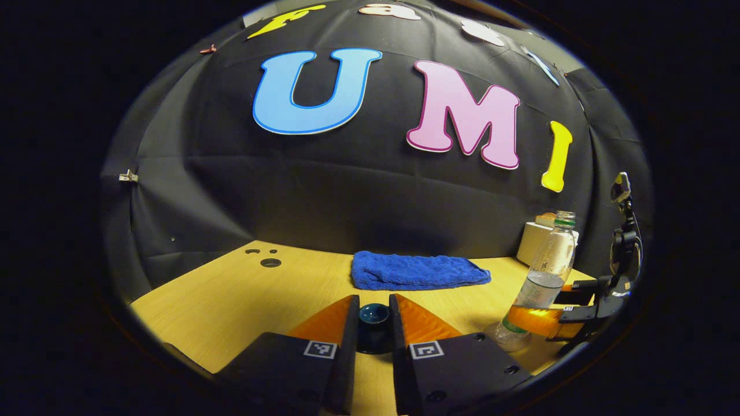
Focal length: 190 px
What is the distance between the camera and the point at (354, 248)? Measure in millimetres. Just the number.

511

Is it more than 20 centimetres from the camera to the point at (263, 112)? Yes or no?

Yes.

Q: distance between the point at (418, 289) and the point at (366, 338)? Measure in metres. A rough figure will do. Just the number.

0.29

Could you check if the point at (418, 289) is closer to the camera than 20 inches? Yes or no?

Yes.

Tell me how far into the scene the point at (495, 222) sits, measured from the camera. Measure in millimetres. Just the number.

453

